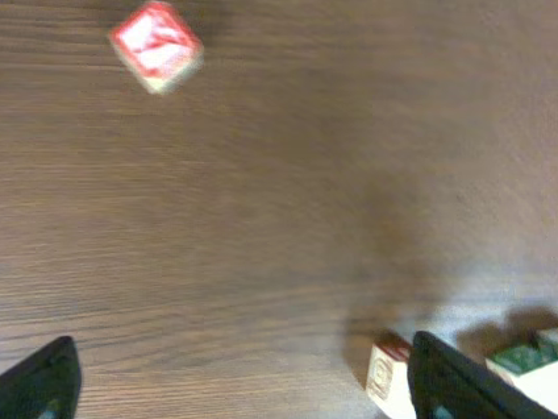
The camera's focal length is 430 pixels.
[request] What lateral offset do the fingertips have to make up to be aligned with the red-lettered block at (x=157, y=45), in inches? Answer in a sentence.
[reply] The horizontal offset in the image from the tool tip to the red-lettered block at (x=157, y=45) is 1.7 inches to the left.
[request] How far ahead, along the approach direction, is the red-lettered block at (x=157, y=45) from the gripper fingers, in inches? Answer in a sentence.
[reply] Along the gripper's pointing direction, the red-lettered block at (x=157, y=45) lies ahead of the fingertips by 6.0 inches.
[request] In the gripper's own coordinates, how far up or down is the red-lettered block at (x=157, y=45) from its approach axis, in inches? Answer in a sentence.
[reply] For the arm to point straight at the red-lettered block at (x=157, y=45), its up/down shift in the gripper's own frame is 2.0 inches up.
